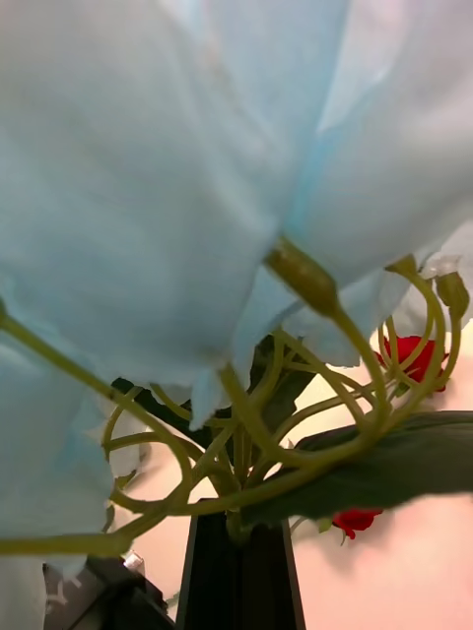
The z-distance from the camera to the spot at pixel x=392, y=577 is 13.5 inches.
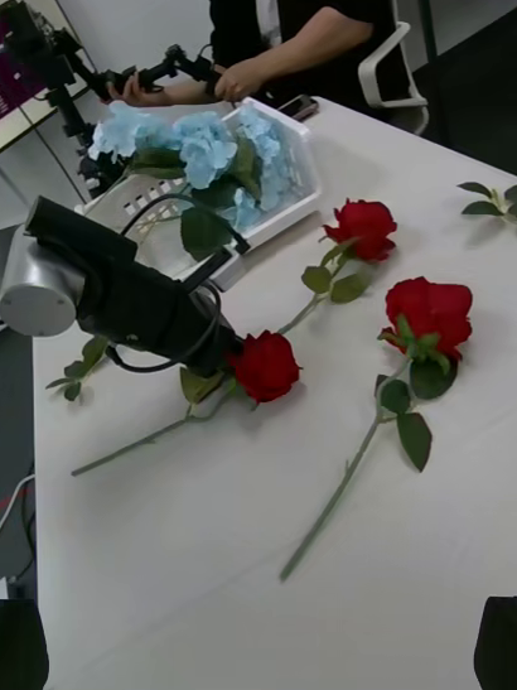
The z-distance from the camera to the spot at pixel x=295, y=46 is 46.7 inches.
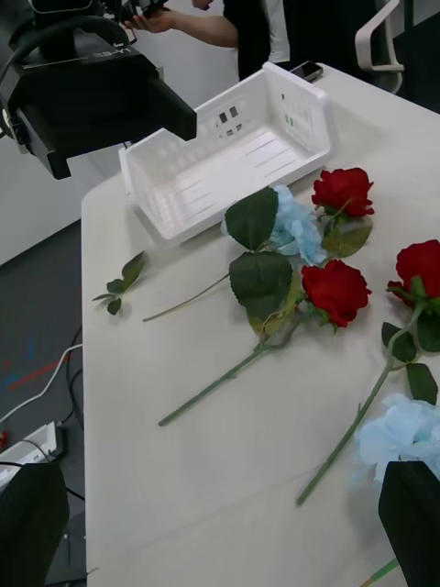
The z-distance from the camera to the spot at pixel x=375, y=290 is 18.0 inches.
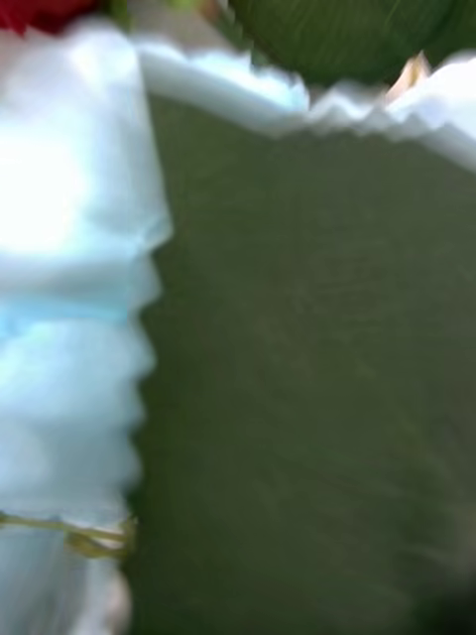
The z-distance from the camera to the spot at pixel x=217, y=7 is 4.3 inches.
